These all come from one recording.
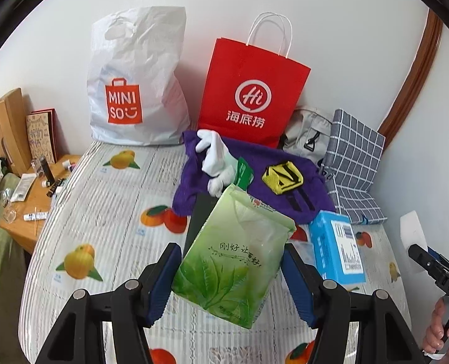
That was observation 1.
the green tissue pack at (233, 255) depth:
10 cm
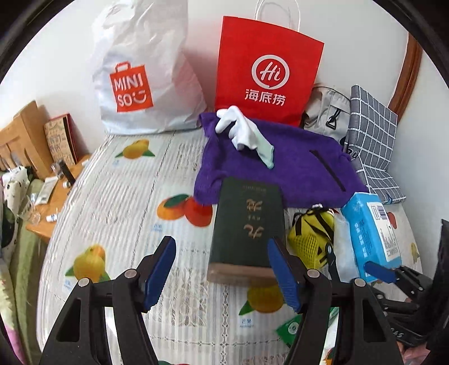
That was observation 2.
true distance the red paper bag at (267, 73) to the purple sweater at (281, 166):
21 cm
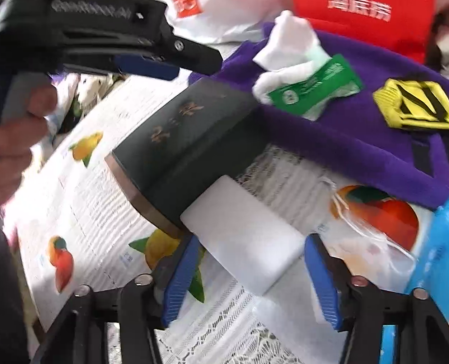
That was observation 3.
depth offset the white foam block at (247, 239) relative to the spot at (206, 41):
-23 cm
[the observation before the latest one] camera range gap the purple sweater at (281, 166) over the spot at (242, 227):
16 cm
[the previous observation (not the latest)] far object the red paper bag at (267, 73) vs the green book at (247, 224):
The red paper bag
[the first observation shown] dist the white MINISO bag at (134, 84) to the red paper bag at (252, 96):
26 cm
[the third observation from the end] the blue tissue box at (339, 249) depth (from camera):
29 cm
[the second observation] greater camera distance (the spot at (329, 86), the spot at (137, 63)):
The spot at (329, 86)
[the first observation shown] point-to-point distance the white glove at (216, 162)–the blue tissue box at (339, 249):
29 cm
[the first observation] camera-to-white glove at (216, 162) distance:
38 cm
